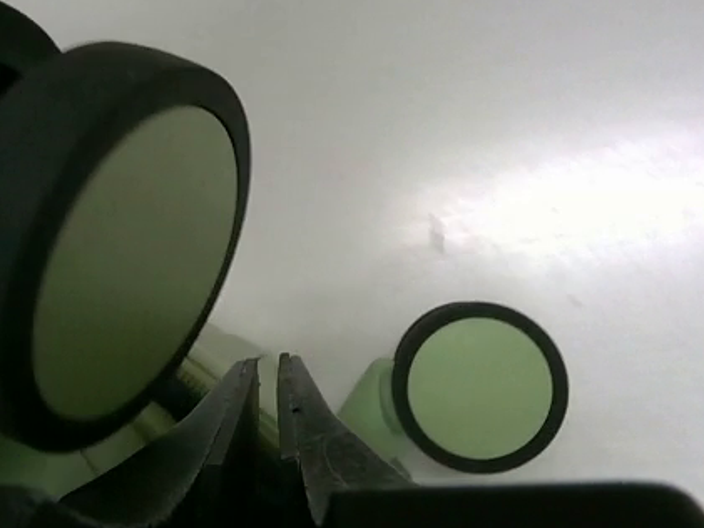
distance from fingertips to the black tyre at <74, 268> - 6.0 cm
